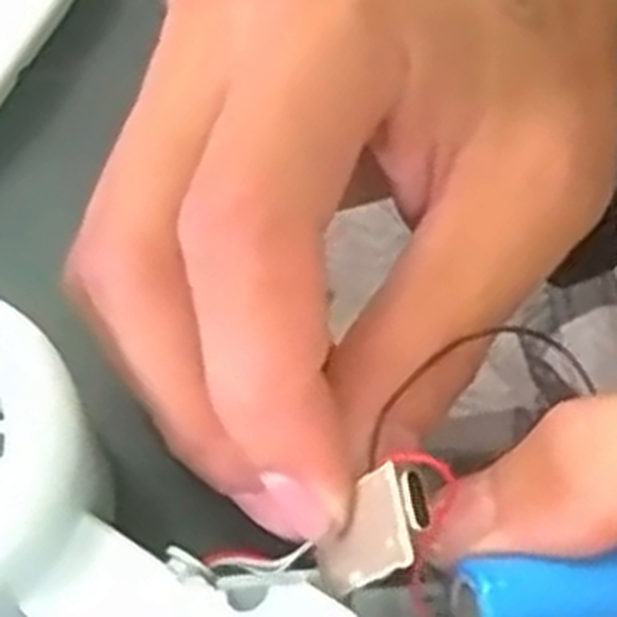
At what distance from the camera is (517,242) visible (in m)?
0.21

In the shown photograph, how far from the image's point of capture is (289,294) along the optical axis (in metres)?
0.18

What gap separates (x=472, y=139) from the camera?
213mm

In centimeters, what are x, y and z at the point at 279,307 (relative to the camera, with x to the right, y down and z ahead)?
(-0.4, 0.0, 18.0)

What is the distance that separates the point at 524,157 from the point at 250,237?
58 millimetres

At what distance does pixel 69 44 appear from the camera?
0.28 m

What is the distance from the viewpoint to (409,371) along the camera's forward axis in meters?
0.20

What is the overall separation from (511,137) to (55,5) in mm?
115

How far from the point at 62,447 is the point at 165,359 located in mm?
22

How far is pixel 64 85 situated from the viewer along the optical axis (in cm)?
28.0

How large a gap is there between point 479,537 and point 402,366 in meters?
0.03

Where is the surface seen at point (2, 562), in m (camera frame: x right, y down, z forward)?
(-0.047, 0.039, 0.189)

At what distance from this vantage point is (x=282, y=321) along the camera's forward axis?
18.0cm

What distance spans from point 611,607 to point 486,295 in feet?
0.17

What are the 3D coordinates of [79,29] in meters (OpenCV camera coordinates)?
(-0.053, -0.064, 0.283)

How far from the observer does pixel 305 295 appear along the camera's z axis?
7.14 inches

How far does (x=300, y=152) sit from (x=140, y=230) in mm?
30

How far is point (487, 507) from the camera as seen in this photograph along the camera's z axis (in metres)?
0.20
